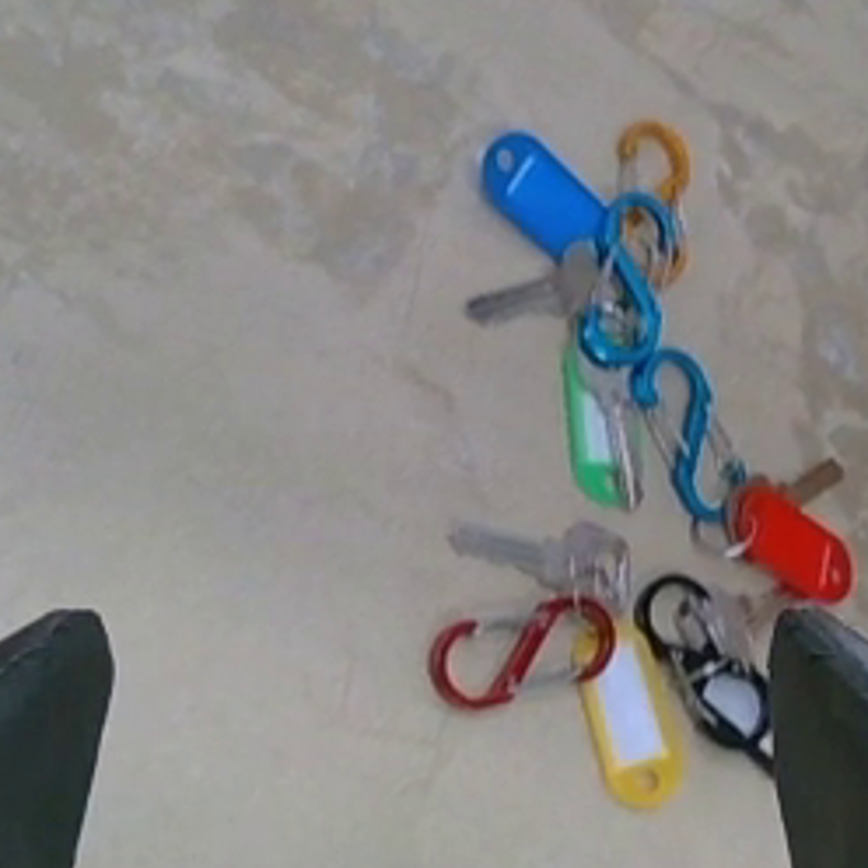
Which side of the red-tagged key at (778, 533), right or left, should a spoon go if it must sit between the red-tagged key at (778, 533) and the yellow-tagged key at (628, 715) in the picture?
Left
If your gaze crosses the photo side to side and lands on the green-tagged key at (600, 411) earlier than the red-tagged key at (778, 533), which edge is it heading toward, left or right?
Right
